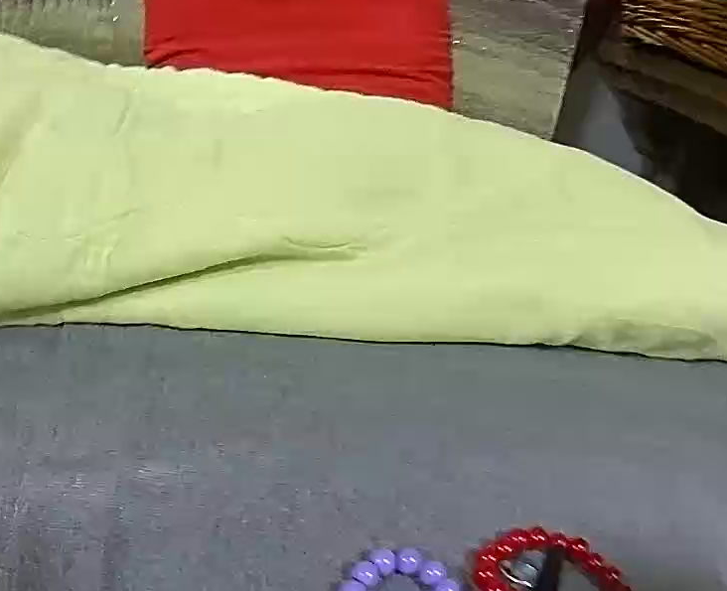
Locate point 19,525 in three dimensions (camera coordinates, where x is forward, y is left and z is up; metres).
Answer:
(0.179, 0.122, -0.077)

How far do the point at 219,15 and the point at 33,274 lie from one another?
58.8 centimetres

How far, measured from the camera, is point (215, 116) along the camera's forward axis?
1.260 ft

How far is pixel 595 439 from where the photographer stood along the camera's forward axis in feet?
0.978

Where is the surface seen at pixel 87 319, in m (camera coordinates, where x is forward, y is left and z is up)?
(0.298, 0.143, -0.008)

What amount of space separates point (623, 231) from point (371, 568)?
1.000 feet

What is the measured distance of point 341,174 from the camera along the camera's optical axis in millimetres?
369

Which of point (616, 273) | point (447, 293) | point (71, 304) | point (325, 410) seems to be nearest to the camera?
point (325, 410)

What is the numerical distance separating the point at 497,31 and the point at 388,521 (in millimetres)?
821

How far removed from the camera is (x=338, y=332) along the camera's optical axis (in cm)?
32.6

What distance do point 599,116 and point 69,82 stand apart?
0.855 metres

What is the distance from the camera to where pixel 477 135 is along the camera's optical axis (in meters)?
0.442

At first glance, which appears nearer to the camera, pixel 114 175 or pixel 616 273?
pixel 114 175

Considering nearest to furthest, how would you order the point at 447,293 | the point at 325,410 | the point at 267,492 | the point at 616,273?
the point at 267,492 → the point at 325,410 → the point at 447,293 → the point at 616,273

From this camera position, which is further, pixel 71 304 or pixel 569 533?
pixel 71 304

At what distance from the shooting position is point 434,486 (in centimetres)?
24.1

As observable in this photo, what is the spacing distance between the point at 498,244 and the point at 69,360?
9.86 inches

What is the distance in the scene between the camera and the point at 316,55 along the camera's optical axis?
749 mm

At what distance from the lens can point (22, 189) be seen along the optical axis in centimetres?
29.0

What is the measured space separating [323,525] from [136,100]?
1.076 feet

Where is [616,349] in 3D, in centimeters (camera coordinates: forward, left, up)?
(38.5, -16.9, -2.6)

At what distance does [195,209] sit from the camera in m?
0.315

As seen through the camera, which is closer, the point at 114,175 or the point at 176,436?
the point at 176,436
